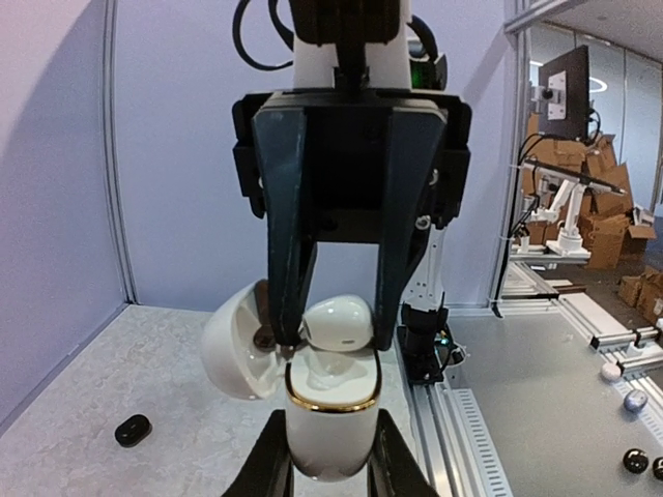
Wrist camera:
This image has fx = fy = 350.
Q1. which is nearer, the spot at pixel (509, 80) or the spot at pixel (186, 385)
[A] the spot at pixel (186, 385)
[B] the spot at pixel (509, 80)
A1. A

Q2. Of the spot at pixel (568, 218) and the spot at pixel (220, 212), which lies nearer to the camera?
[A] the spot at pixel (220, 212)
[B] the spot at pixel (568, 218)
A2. A

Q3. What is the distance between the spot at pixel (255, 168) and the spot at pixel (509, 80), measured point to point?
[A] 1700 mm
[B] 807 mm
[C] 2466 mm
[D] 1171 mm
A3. B

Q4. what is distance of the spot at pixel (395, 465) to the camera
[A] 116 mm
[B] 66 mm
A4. B

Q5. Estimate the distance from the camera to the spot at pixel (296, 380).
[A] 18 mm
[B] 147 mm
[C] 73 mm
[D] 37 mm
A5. C

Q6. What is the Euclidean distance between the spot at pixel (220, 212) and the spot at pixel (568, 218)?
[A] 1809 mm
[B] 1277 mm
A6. B

